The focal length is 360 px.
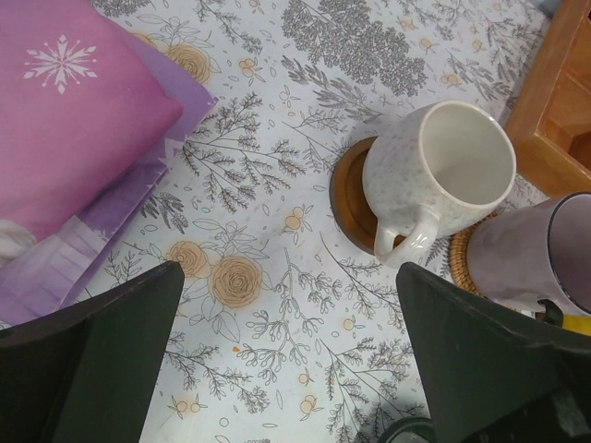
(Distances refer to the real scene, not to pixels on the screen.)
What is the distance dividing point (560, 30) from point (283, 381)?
1.518 ft

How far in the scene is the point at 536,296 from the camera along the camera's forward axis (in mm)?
256

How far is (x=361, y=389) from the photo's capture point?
28.0cm

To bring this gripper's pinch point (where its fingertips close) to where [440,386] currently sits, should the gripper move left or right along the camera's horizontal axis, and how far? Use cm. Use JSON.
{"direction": "right", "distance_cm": 4.8}

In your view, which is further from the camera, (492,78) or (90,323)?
(492,78)

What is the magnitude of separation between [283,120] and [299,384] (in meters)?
0.21

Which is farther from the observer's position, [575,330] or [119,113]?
[575,330]

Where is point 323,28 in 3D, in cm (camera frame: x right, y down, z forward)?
(2.4, -18.8, 33.8)

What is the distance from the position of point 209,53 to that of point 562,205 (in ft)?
0.99

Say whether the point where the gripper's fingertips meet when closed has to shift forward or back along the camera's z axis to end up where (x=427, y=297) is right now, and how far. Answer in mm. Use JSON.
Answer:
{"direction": "back", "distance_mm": 28}

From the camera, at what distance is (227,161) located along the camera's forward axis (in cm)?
28.6

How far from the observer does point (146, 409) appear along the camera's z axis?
0.388ft

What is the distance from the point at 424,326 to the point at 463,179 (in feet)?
0.65

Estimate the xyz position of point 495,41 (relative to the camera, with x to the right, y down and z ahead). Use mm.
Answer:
(221, -208, 398)

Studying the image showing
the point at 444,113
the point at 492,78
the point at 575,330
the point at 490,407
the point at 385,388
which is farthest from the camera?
the point at 492,78

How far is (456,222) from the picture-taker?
0.24 metres

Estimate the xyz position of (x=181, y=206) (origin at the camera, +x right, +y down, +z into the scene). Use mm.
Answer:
(-88, -15, 270)

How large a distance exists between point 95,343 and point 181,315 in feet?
0.57

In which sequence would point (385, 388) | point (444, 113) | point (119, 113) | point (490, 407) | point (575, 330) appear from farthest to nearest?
point (575, 330) > point (385, 388) > point (444, 113) > point (119, 113) > point (490, 407)

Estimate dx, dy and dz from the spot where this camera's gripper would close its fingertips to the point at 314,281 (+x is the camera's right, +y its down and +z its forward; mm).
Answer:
(17, 25, 138)

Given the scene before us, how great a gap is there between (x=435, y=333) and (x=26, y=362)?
0.348ft

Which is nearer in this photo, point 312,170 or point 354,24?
point 312,170

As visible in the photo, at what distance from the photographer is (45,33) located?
228mm

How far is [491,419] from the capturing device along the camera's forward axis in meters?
0.08

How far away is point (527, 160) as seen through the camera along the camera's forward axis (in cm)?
34.7

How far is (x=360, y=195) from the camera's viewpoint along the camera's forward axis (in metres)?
0.30

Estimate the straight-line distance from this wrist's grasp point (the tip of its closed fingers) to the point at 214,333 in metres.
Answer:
0.14
